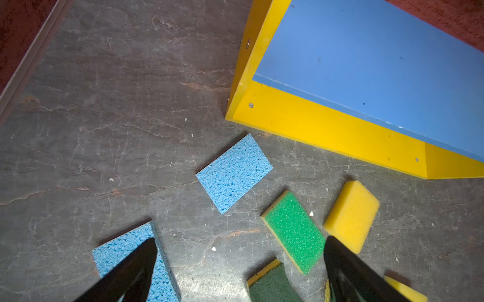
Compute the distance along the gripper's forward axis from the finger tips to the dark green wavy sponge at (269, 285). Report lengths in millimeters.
85 millimeters.
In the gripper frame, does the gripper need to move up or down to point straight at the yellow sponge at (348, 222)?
Down.
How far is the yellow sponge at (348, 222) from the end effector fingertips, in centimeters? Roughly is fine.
31 centimeters.
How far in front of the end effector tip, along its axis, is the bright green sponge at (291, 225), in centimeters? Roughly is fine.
15 centimeters.
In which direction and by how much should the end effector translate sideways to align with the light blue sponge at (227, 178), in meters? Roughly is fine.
0.02 meters to the left.
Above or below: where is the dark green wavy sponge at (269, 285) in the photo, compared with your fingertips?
Below.
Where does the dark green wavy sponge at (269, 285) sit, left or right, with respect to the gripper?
Right.
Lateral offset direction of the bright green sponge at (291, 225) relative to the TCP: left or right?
Right.
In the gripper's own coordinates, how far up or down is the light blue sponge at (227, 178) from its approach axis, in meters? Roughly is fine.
0.08 meters down.
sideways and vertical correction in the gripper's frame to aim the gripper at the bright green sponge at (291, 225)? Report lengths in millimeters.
89 millimeters to the right, 156 millimeters down.
